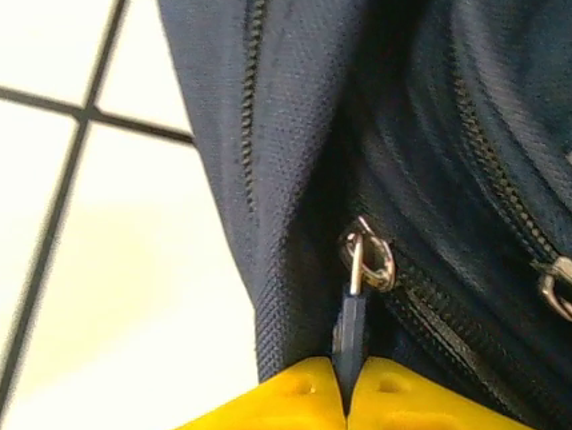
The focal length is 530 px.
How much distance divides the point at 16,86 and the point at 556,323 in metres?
0.137

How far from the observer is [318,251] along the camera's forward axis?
0.296 feet

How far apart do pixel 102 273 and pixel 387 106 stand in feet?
0.280

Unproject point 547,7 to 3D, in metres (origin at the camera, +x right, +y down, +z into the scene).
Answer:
(0.049, -0.039, 0.094)

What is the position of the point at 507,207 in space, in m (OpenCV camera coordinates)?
(0.038, -0.001, 0.087)

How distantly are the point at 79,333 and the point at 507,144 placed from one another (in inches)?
4.28

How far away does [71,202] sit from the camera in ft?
0.453

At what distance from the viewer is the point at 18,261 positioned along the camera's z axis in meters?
0.135

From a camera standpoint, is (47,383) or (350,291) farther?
(47,383)

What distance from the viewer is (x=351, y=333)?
8.7cm

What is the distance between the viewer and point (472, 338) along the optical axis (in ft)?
0.303

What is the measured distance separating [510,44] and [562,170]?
0.085 feet

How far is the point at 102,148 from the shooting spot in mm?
141

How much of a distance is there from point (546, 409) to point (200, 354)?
82 mm

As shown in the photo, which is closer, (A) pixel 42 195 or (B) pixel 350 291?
(B) pixel 350 291

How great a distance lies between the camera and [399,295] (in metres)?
0.095

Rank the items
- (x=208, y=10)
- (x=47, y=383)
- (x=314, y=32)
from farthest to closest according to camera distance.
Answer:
(x=47, y=383)
(x=208, y=10)
(x=314, y=32)

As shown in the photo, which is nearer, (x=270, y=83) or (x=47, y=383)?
(x=270, y=83)

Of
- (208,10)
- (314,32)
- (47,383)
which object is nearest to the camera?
(314,32)

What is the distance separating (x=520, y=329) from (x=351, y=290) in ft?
0.101

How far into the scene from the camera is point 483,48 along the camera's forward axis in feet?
0.270

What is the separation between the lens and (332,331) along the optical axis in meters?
0.093

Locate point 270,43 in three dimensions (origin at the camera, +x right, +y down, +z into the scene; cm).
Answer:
(-0.2, -2.7, 8.4)
